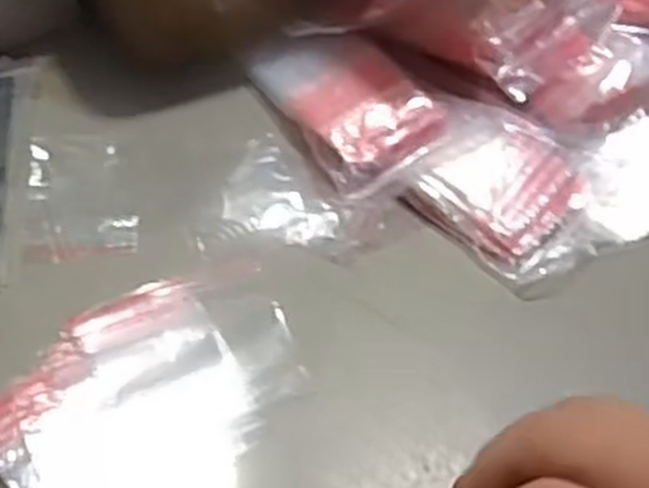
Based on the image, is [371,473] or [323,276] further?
[323,276]

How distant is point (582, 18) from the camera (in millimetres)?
436

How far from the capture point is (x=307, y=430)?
356 mm

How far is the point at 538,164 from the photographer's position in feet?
1.343

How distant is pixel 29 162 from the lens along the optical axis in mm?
444

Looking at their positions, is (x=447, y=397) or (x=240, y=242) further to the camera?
(x=240, y=242)

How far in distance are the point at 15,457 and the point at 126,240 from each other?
0.356ft

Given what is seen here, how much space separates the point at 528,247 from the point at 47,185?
0.219 m

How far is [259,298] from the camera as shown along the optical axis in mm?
388

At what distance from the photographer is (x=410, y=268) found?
39.7cm

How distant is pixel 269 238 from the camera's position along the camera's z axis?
1.346ft

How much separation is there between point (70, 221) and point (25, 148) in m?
0.054

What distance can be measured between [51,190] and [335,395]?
6.60 inches

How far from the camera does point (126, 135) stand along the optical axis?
456 mm

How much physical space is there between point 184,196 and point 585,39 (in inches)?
7.93

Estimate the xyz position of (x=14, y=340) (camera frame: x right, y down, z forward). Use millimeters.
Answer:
(-125, 39, 386)

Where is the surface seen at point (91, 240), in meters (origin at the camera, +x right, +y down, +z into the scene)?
(-0.102, -0.002, 0.417)

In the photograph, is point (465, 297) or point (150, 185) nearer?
point (465, 297)

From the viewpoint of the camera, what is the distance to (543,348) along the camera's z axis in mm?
377

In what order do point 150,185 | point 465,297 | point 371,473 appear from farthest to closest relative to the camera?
point 150,185
point 465,297
point 371,473

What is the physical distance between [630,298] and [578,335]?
2.9 cm

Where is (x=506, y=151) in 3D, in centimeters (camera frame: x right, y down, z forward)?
(8.2, -4.2, 41.2)

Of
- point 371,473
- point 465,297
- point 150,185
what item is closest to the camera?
point 371,473
